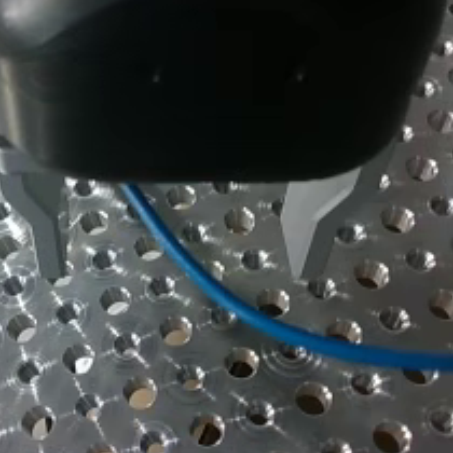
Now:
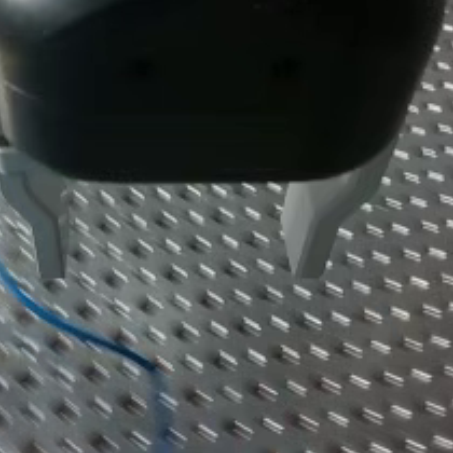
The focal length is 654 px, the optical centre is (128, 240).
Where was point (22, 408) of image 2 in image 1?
out of view
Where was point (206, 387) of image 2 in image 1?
out of view
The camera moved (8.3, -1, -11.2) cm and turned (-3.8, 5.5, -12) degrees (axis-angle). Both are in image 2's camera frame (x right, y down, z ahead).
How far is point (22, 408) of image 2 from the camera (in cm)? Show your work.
In image 1: out of view, so can't triangulate
Depth by eye ≈ 27.6 cm
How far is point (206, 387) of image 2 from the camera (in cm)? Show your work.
In image 1: out of view, so can't triangulate
Depth by eye ≈ 28.2 cm
